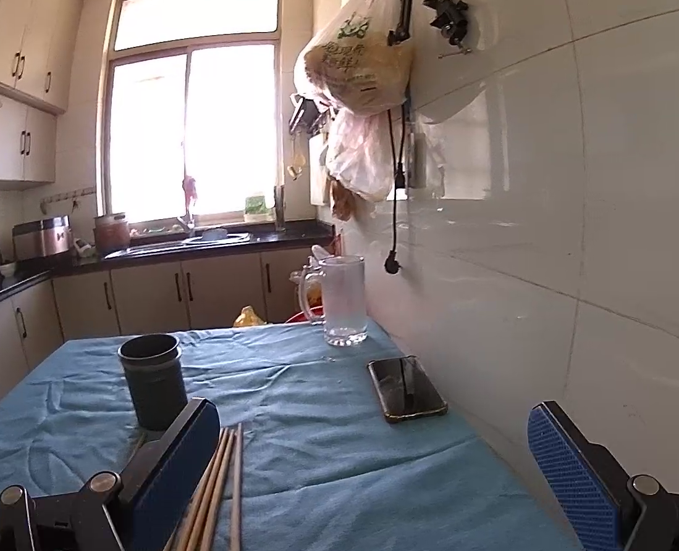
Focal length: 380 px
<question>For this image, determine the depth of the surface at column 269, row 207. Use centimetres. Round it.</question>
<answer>roughly 219 centimetres</answer>
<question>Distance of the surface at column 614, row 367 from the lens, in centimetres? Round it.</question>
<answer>roughly 31 centimetres</answer>
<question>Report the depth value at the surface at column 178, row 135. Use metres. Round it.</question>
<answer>roughly 2.06 metres</answer>
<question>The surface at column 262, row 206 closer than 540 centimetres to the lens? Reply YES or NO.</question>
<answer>YES</answer>
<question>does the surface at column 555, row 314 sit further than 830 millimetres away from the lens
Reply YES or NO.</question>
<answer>NO</answer>
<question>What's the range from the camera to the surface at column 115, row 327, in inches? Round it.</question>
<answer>roughly 62 inches</answer>
